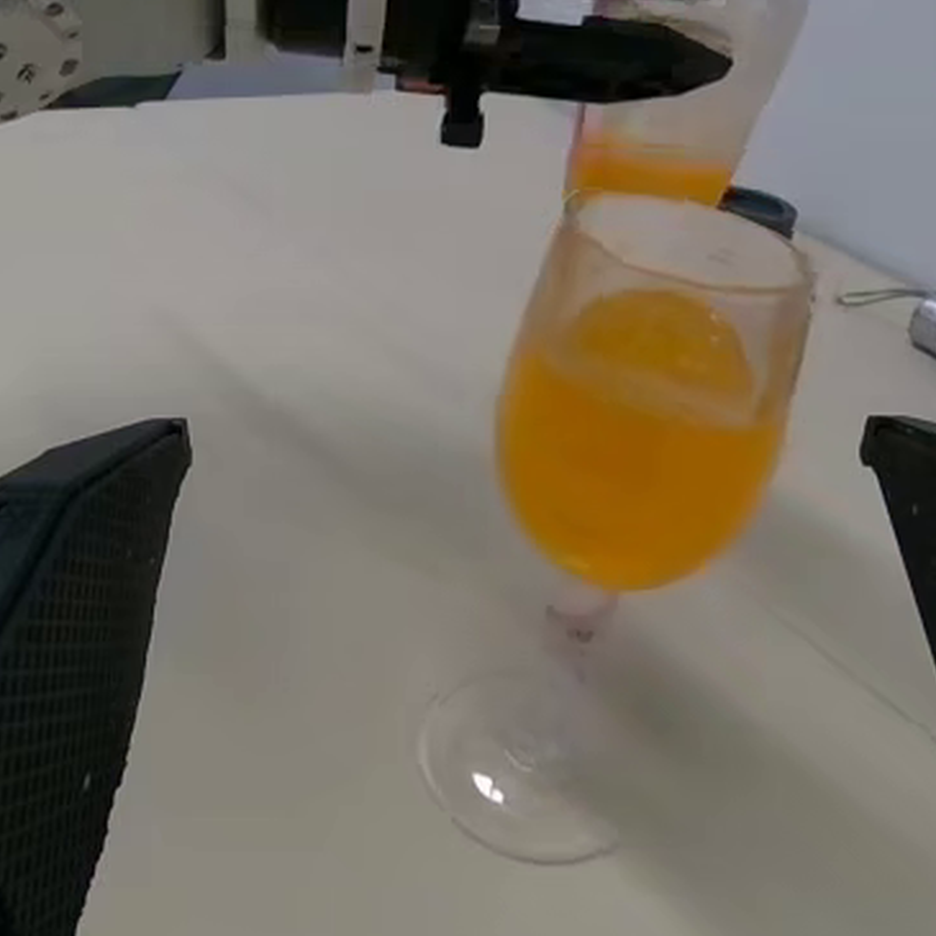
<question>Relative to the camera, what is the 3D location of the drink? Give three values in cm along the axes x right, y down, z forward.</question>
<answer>(4.6, 1.7, 21.7)</answer>
